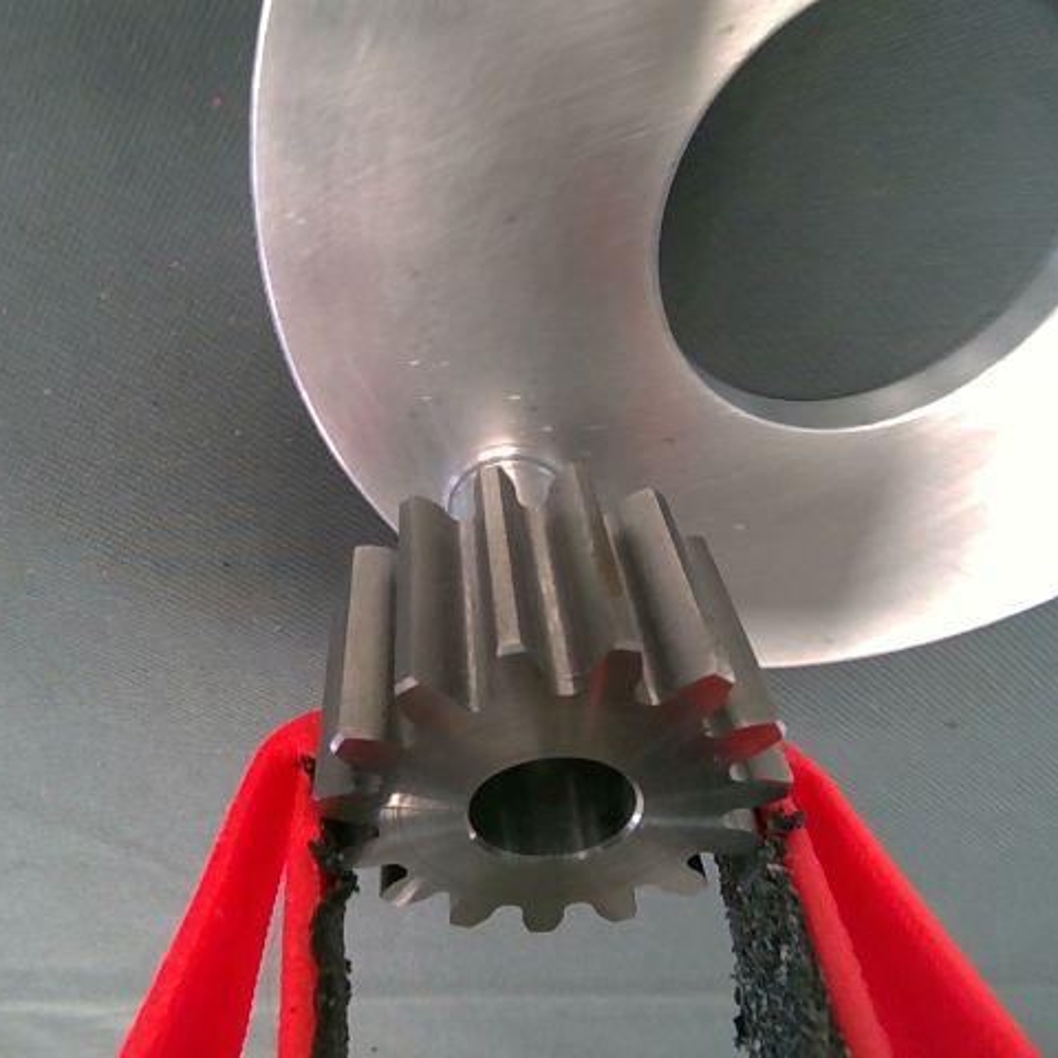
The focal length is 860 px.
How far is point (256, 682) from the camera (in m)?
0.143
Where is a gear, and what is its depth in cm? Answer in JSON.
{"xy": [552, 728], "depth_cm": 7.0}
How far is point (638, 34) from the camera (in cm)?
8.3
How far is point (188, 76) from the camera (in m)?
0.088
